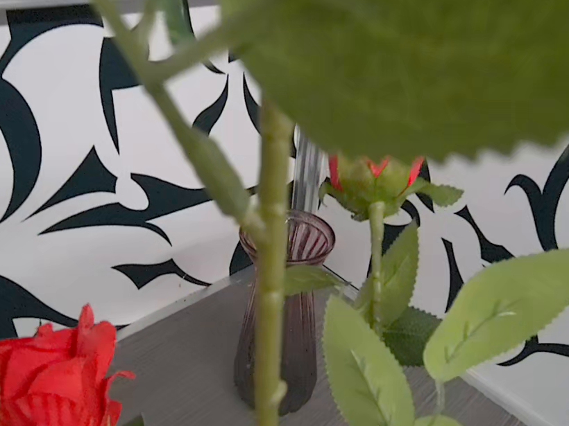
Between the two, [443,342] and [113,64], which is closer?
[443,342]

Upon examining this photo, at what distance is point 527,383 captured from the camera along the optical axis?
62.5 cm

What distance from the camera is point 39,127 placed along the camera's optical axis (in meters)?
0.497

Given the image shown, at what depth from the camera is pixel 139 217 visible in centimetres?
62.7

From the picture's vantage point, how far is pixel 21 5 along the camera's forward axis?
0.424 m

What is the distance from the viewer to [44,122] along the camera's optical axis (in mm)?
499

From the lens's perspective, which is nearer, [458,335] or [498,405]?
[458,335]

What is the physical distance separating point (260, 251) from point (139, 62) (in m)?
0.033

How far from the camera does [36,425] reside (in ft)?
0.480

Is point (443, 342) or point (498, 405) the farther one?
point (498, 405)

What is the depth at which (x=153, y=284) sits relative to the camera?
68.1 cm

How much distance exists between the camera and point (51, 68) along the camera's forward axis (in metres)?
0.484

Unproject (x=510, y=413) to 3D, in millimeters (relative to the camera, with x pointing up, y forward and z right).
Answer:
(-234, 574, 278)

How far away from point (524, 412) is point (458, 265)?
0.644 feet

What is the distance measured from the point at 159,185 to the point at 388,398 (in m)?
0.513

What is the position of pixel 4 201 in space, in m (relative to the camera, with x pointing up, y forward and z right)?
(0.011, 0.497, -0.308)

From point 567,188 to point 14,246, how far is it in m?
0.625

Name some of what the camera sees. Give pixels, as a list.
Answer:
- green rose stem (270, 323)
